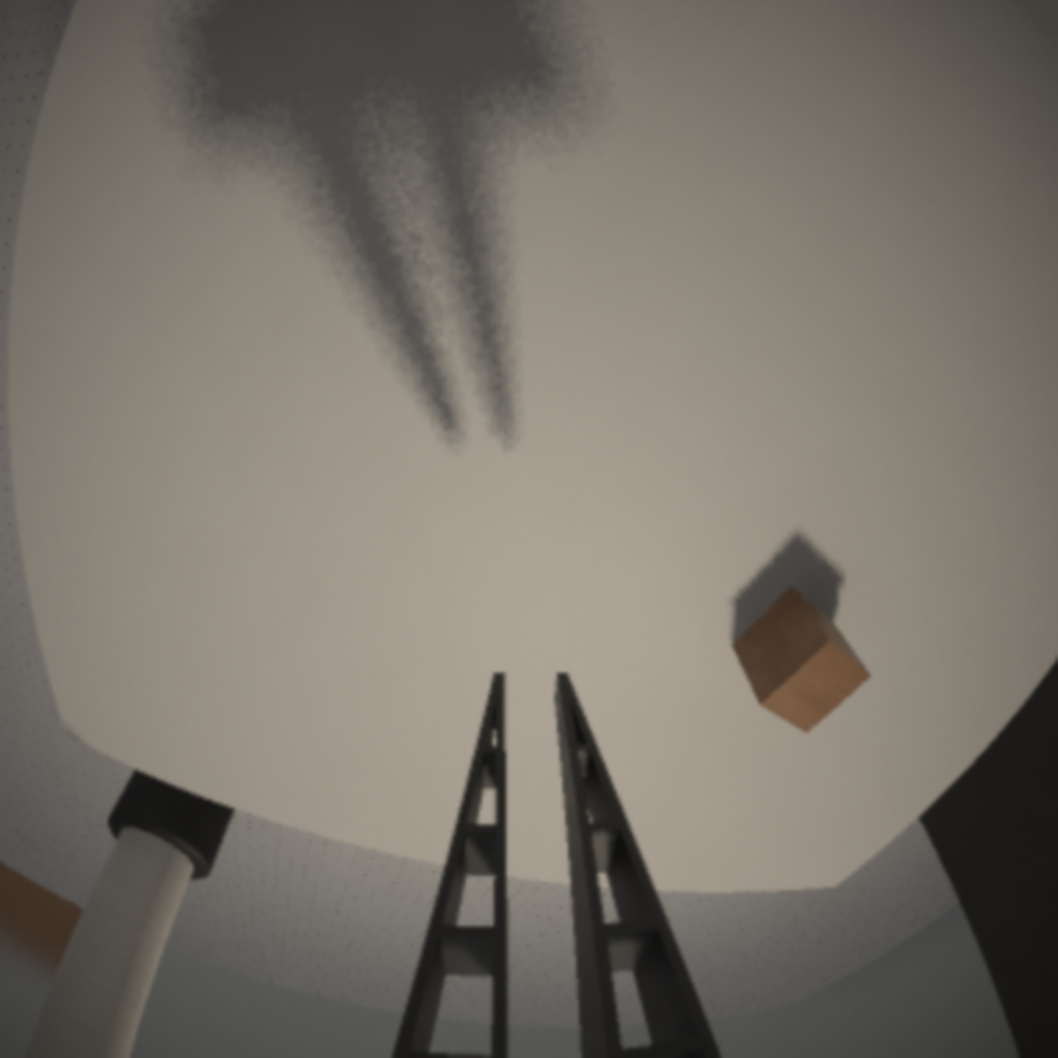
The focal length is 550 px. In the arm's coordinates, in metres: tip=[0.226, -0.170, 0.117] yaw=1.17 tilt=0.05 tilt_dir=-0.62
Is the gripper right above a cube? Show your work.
Cube: pixel (797, 662)
Going straight down, the gripper lands at: (523, 558)
Error right in the picture ≈ 0.106 m
Error up in the picture ≈ -0.025 m
Picture right, in the arm's axes = (cos(yaw), sin(yaw)) = (cos(1.17), sin(1.17)) = (0.390, 0.921)
Picture up, in the arm's axes = (-sin(yaw), cos(yaw)) = (-0.921, 0.390)
Move = error right * picture right + error up * picture up = 0.106 * (0.390, 0.921) + (-0.025) * (-0.921, 0.390) = (0.064, 0.088) m
Goal = tip + move = (0.226, -0.170) + (0.064, 0.088) = (0.290, -0.082) m
Length of the move = sqrt(0.064^2 + 0.088^2) = 0.109 m
Lined up (within 0.02 m)? 0.109 >= 0.02, so no
